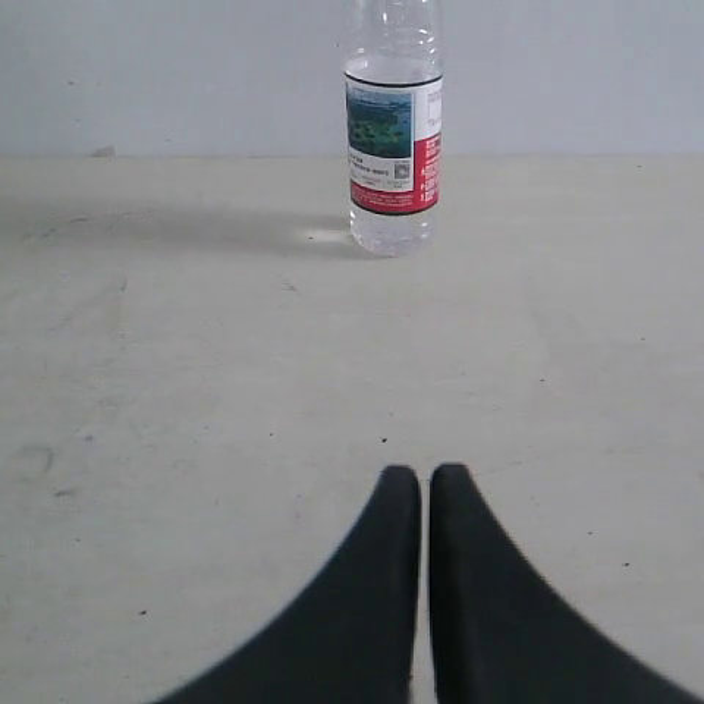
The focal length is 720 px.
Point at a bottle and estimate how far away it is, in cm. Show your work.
Location: (393, 52)
Opposite edges: (348, 128), (440, 128)
Size in pixels = 440 - 348 = 92 px
Physical size ~ 6.2 cm
Distance from the camera = focal length * physical size / size in pixels = 720 * 6.2 / 92 = 48.5 cm
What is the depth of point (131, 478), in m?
0.345
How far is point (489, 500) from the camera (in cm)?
33.9
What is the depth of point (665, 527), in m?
0.329
